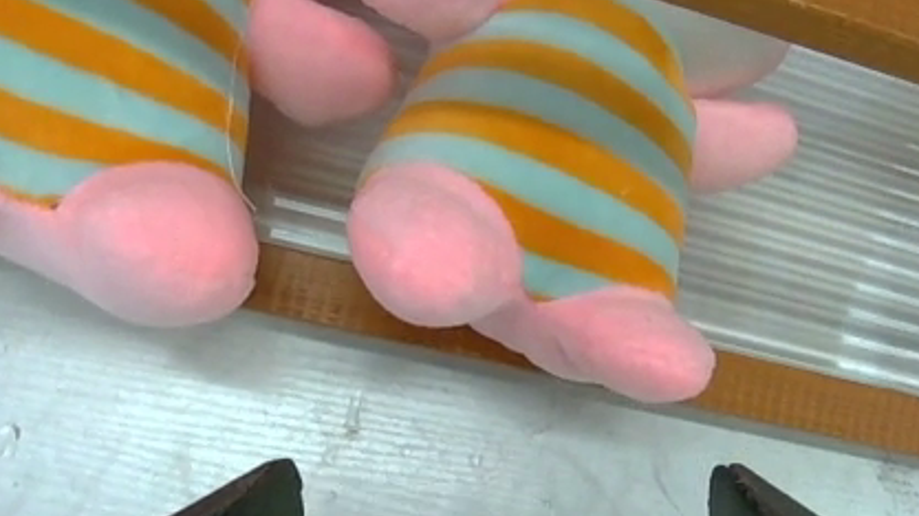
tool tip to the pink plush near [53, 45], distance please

The fingertips are 129mm from the pink plush near [53, 45].

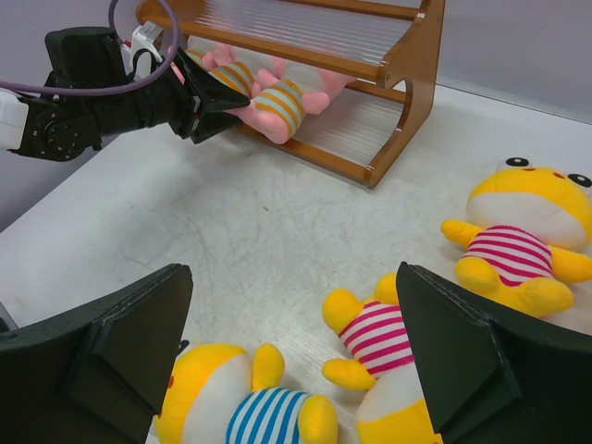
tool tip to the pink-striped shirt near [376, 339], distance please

The fingertips are 218mm from the pink-striped shirt near [376, 339].

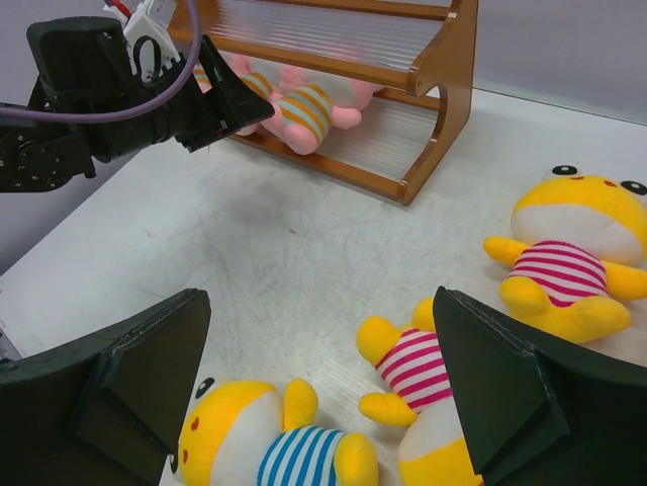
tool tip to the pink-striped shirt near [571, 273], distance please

The fingertips are 300mm from the pink-striped shirt near [571, 273].

